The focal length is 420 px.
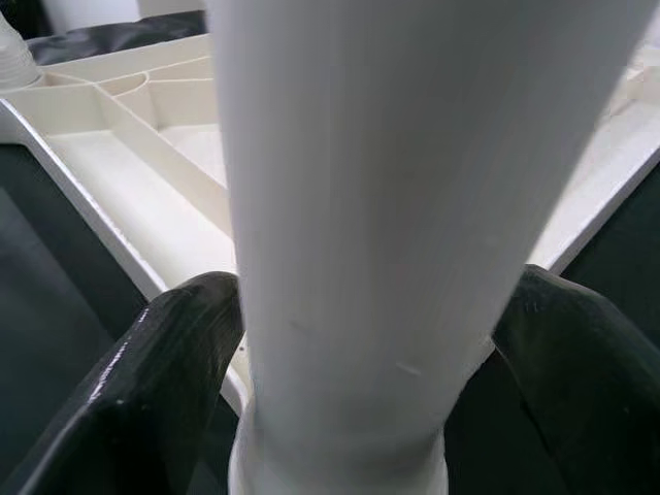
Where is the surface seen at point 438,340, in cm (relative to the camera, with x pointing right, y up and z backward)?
(1.5, -1.4, -5.8)

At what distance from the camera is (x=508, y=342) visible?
78mm

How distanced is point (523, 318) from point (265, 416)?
5.0 centimetres

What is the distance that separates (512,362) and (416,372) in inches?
1.10

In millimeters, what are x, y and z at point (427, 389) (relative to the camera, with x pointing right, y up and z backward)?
(15, -23, -64)

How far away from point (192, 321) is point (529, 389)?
0.058 meters

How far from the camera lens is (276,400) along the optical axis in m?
0.070

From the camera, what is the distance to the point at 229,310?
7.9cm

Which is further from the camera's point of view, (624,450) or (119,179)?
(119,179)

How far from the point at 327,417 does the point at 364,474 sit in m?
0.016

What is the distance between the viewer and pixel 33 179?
22.4cm

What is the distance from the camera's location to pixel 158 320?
6.7 centimetres

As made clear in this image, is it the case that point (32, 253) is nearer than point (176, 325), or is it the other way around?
point (176, 325)

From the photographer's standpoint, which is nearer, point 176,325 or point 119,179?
point 176,325

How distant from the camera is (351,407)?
0.206 feet

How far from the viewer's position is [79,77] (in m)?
0.272

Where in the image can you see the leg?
(351, 155)

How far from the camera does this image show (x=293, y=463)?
0.243ft
